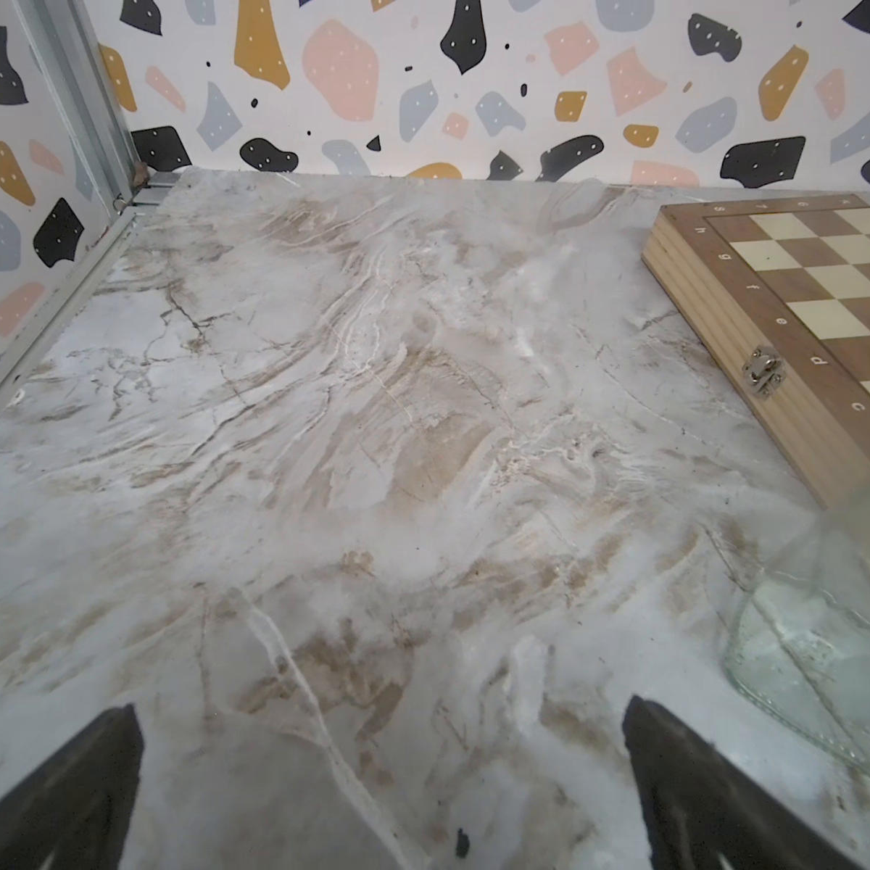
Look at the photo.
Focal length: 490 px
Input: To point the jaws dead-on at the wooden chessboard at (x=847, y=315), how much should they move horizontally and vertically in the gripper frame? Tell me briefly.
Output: It's 21.5 cm to the right and 4.0 cm up.
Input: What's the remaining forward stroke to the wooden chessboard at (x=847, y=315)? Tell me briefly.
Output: I'd say 16.5 cm.
